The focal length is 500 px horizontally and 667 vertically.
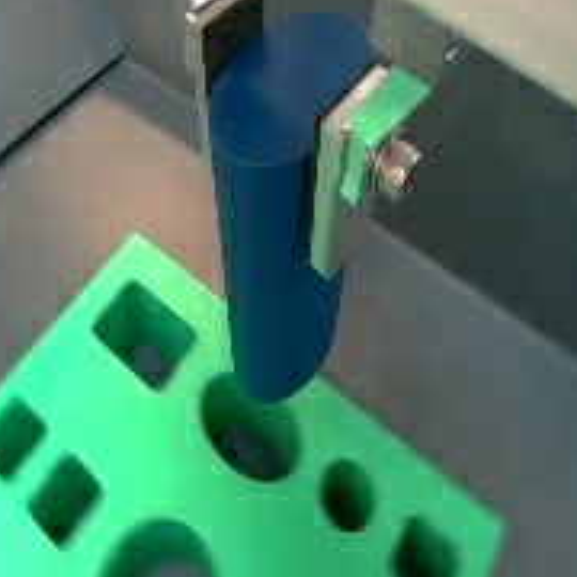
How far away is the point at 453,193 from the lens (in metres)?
0.342

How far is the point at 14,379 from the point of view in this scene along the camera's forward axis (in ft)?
0.822

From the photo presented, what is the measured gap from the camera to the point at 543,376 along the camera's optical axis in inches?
13.07

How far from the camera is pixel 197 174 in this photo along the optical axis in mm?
398

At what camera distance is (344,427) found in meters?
0.251

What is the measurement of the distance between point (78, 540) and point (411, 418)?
19.6 centimetres

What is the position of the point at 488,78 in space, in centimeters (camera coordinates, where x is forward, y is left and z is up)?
(30.3, -11.8, 9.3)

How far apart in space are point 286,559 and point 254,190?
5.67 inches

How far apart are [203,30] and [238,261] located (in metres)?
0.049

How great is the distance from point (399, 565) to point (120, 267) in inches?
7.75

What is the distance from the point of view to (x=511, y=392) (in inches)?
12.79

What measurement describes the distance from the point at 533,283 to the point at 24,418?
1.030ft

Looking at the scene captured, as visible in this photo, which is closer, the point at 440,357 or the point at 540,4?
the point at 540,4

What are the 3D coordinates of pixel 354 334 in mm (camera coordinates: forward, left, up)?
(337, -43, -23)

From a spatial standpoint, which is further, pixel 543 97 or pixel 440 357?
pixel 440 357

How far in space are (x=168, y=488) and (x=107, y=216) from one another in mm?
197

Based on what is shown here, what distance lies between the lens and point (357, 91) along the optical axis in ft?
0.376

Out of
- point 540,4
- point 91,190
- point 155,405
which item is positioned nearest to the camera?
point 540,4

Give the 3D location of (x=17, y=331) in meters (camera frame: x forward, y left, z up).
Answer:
(0.321, 0.181, -0.022)

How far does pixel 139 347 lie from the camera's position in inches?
12.55

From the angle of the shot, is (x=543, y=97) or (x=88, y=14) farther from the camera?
(x=88, y=14)

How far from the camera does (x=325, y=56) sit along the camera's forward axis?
137mm

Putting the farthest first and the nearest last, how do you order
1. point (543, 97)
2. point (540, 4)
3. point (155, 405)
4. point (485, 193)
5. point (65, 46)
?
point (65, 46) > point (485, 193) > point (543, 97) > point (155, 405) > point (540, 4)
